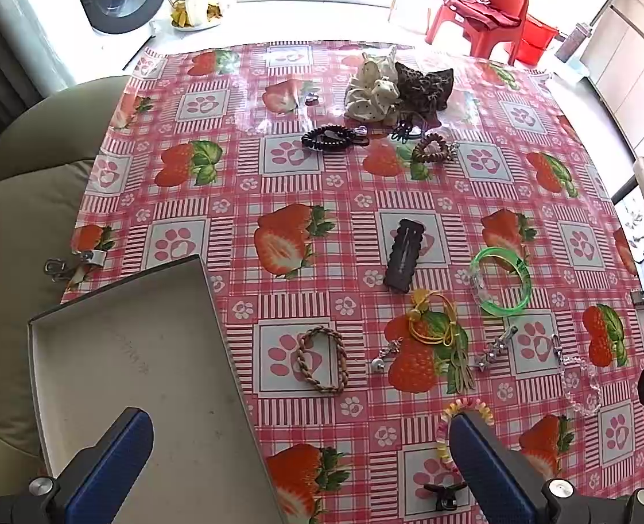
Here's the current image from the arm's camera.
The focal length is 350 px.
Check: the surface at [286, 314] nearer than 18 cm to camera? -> No.
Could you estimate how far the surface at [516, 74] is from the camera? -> Close to 56.4 cm.
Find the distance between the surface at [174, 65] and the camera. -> 52.2 cm from the camera.
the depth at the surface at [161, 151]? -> About 42.9 cm from the camera.
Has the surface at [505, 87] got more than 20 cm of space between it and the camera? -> Yes.
